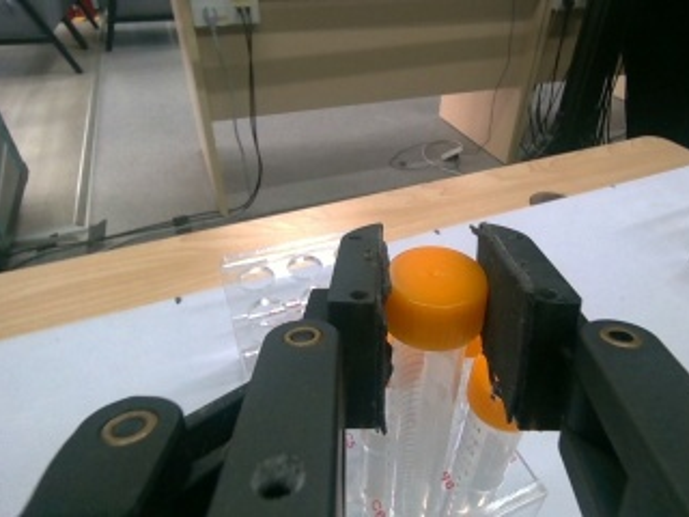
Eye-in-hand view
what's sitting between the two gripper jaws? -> The orange cap of a clear tube is between the jaws.
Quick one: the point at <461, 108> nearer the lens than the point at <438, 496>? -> No
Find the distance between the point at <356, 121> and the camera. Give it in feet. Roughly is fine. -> 7 feet
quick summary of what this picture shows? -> A black two-jaw gripper is positioned around an orange-capped clear plastic tube, with a clear plastic rack on a white-covered wooden table and cables on the floor behind.
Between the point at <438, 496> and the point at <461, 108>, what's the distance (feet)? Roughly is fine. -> 7 feet
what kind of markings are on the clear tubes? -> red printed markings
